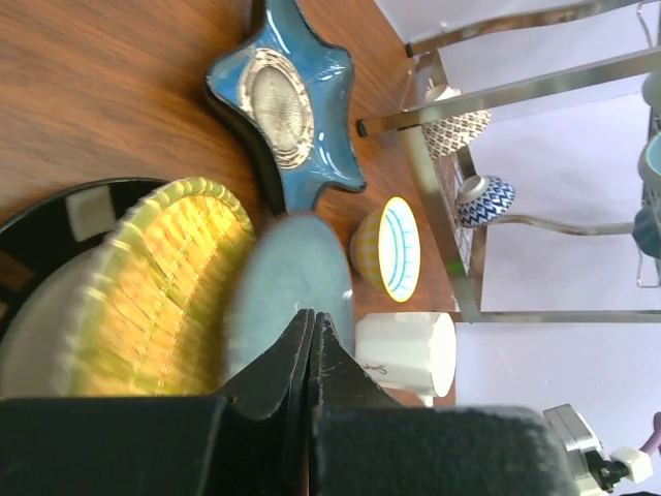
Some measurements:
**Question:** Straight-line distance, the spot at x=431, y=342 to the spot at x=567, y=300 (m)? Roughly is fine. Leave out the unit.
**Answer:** 0.56

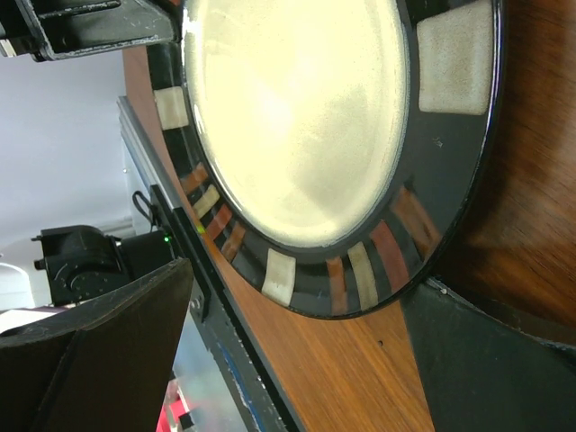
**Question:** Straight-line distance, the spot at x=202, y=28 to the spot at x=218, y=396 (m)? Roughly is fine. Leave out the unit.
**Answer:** 0.46

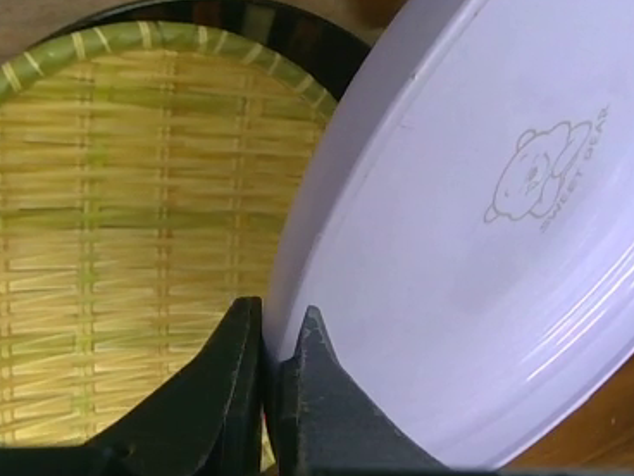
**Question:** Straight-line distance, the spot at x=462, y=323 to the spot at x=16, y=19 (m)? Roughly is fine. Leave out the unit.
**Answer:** 0.19

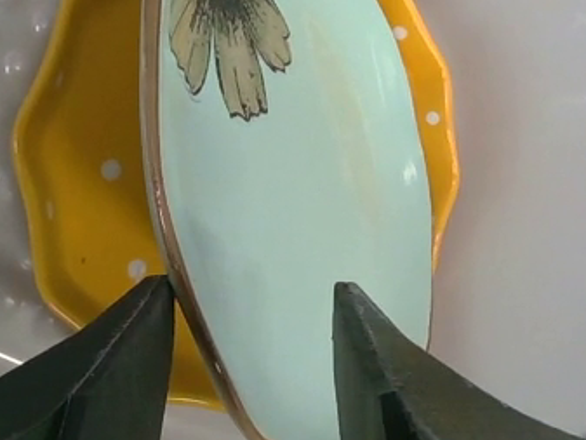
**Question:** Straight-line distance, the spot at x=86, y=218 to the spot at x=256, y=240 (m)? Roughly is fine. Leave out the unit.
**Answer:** 0.09

